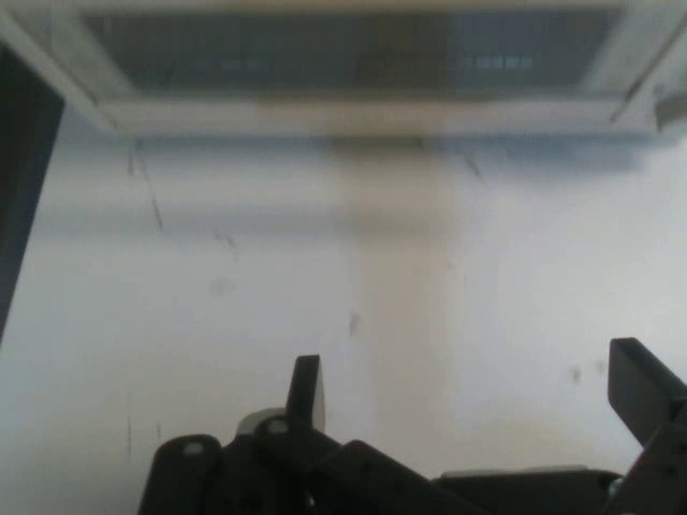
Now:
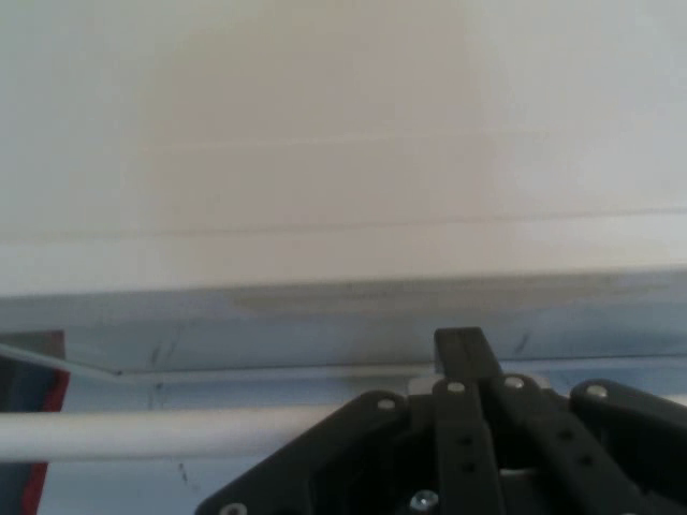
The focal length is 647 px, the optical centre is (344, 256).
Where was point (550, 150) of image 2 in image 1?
out of view
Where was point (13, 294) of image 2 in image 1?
out of view
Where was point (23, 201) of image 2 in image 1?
out of view
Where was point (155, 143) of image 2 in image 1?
out of view
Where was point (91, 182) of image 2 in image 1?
out of view
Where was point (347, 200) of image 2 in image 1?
out of view
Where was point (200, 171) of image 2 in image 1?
out of view
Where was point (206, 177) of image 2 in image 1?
out of view
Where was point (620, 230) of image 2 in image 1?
out of view
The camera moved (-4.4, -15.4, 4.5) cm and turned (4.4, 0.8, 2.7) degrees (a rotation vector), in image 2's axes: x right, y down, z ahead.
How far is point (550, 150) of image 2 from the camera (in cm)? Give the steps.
In image 1: out of view, so can't triangulate
Depth by eye ≈ 23.8 cm
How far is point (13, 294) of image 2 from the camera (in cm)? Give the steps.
In image 1: out of view, so can't triangulate
Depth by eye ≈ 22.8 cm
